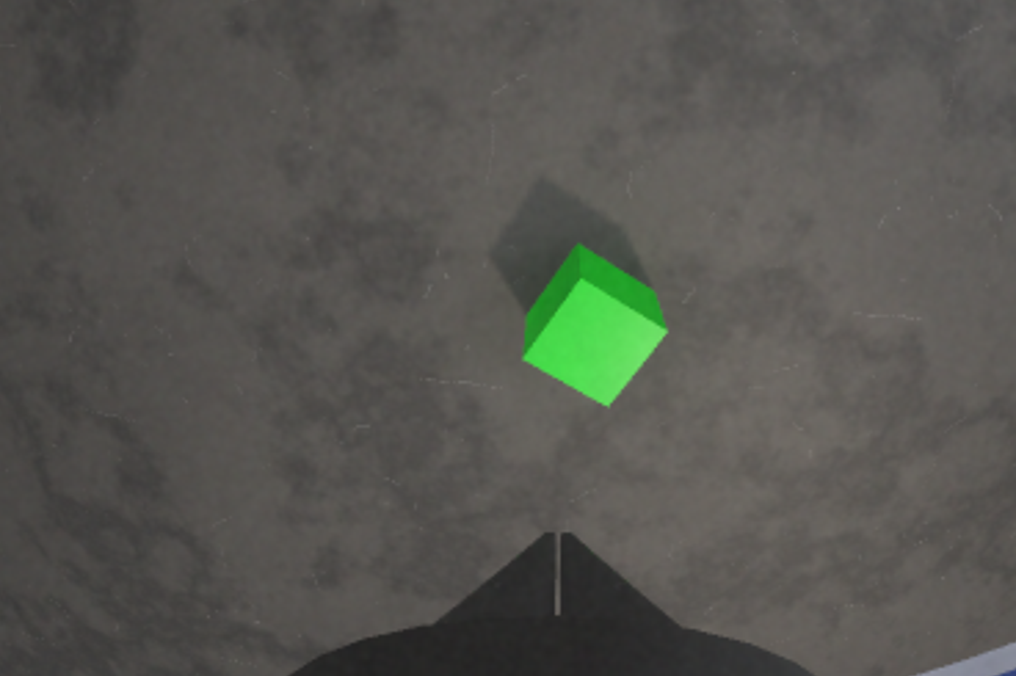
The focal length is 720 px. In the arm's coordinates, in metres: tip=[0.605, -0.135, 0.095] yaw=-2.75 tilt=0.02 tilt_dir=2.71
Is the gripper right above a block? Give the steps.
Block: pixel (592, 326)
Going straight down, the gripper lands at: (556, 317)
Gap right in the picture ~ 0.011 m
Gap up in the picture ~ -0.003 m
Picture right, in the arm's axes = (cos(yaw), sin(yaw)) = (cos(-2.75), sin(-2.75)) = (-0.924, -0.382)
Picture up, in the arm's axes = (-sin(yaw), cos(yaw)) = (0.382, -0.924)
Move = gap right * picture right + gap up * picture up = 0.011 * (-0.924, -0.382) + (-0.003) * (0.382, -0.924) = (-0.011, -0.001) m
Target = tip + move = (0.605, -0.135) + (-0.011, -0.001) = (0.594, -0.136) m
Length of the move = sqrt((-0.011)**2 + (-0.001)**2) = 0.011 m
Lined up (within 0.02 m)? 0.011 < 0.02, so yes
